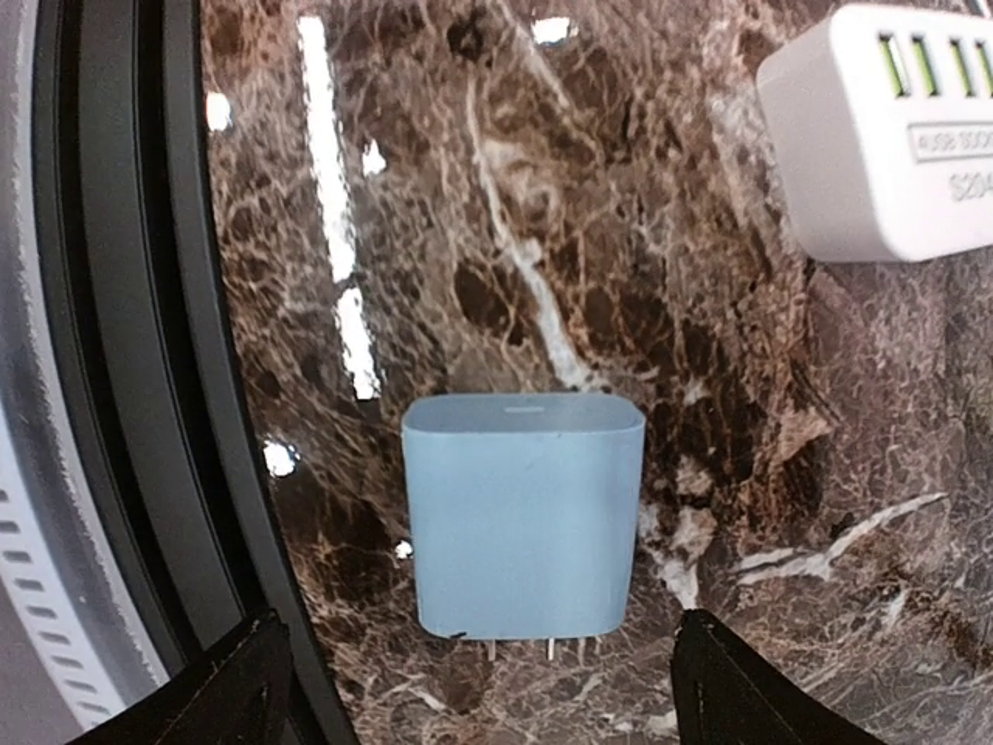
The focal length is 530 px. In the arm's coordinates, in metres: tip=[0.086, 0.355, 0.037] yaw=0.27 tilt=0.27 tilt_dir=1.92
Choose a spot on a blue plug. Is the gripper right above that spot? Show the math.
Blue plug: pixel (523, 514)
Going straight down, the gripper lands at: (484, 643)
Offset right in the image ≈ 0.007 m
Offset up in the image ≈ 0.029 m
Image right, in the arm's axes = (cos(yaw), sin(yaw)) = (cos(0.27), sin(0.27)) = (0.964, 0.267)
Image up, in the arm's axes = (-sin(yaw), cos(yaw)) = (-0.267, 0.964)
Move = offset right × image right + offset up × image up = 0.007 × (0.964, 0.267) + 0.029 × (-0.267, 0.964) = (-0.001, 0.030) m
Target = tip + move = (0.086, 0.355) + (-0.001, 0.030) = (0.085, 0.385) m
Distance to move = √((-0.001)² + 0.030²) = 0.030 m
Lined up (within 0.02 m)? 0.030 ≥ 0.02, so no
